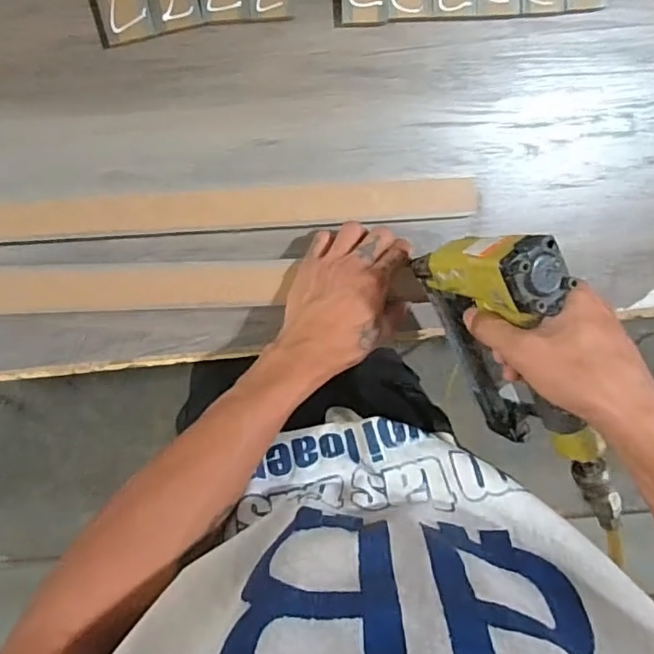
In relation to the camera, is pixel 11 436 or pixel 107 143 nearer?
pixel 107 143

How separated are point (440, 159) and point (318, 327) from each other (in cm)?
20.1

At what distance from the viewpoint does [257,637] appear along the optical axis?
10.12 inches

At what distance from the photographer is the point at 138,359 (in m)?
0.480

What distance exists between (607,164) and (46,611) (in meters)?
0.575

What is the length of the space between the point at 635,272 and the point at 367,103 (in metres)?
0.317

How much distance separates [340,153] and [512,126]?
16.8 cm

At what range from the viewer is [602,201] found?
534 millimetres

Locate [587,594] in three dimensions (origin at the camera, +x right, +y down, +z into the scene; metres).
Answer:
(0.138, 0.142, 0.317)

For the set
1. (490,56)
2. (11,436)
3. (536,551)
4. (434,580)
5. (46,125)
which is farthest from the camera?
(11,436)

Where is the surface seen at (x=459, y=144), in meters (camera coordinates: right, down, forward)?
(0.120, -0.170, 0.489)

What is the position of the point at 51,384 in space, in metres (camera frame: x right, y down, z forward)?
(-0.683, 0.138, 1.286)

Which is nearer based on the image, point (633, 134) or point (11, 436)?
point (633, 134)

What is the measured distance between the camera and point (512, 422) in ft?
1.574

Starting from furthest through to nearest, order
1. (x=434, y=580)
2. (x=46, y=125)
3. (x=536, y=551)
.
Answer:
(x=46, y=125), (x=536, y=551), (x=434, y=580)

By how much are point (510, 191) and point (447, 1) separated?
177 mm

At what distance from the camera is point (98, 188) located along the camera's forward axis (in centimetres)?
43.4

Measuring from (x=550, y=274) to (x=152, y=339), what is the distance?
1.068 feet

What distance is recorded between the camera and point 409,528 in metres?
0.340

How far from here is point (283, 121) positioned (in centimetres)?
44.5

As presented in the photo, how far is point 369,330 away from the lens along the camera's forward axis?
42.9cm

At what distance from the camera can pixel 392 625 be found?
0.266 metres
